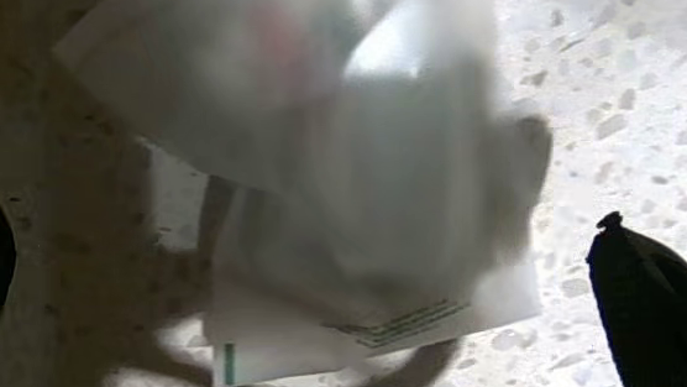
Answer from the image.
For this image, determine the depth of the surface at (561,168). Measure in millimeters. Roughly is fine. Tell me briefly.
Around 156 mm.
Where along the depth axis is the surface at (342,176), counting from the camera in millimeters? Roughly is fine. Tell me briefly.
The surface at (342,176) sits about 133 mm away.
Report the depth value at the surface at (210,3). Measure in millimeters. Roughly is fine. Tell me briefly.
Its depth is about 123 mm.
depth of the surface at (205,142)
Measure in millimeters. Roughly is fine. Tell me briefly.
Maybe 129 mm.
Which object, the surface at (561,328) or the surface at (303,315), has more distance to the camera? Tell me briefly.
The surface at (561,328) is more distant.
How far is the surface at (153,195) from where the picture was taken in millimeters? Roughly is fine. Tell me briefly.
Estimated at 146 mm.
